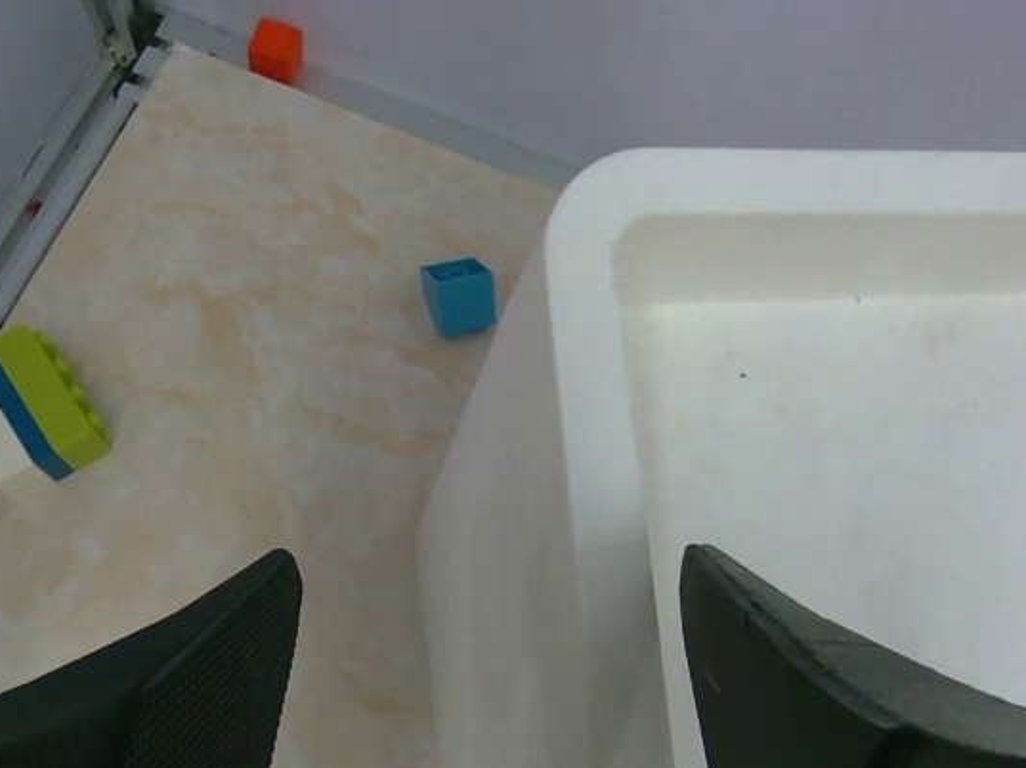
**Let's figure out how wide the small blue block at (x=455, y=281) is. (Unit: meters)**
approximately 0.038m

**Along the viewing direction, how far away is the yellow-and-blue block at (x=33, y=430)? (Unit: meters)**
approximately 0.370m

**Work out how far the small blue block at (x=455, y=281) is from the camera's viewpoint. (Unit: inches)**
approximately 17.2in

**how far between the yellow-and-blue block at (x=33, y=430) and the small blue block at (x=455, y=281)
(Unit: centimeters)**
approximately 21.5cm

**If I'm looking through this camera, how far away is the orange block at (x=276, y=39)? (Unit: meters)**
approximately 0.483m

